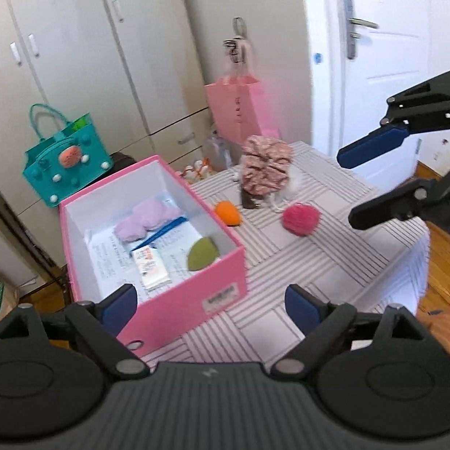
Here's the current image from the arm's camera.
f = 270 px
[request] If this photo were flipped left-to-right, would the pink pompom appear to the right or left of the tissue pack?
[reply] left
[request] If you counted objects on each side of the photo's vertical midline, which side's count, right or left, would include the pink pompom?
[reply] right
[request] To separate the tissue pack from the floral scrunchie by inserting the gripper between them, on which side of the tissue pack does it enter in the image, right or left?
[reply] right
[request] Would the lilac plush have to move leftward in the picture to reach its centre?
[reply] no
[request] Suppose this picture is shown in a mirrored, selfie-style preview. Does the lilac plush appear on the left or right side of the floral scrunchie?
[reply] right
